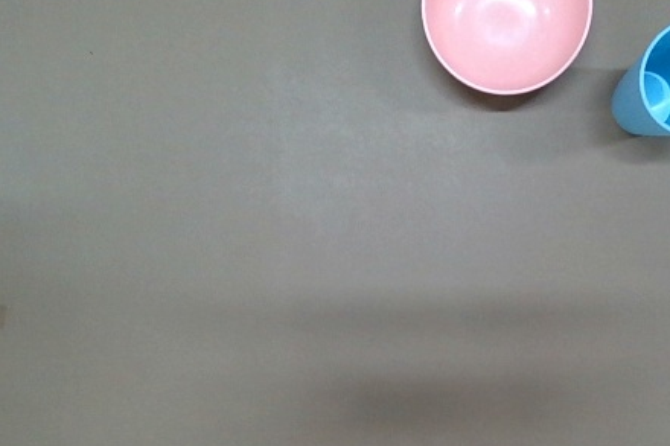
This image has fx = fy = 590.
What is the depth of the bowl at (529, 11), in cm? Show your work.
True size: about 13.4 cm
Edges: (422, 11), (591, 11)
Size in pixels = 591 - 422 = 169 px
Depth = focal length * true size / size in pixels = 590 * 13.4 / 169 = 46.8 cm
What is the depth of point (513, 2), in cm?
49.6
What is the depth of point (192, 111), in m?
0.52
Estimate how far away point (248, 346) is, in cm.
55.6
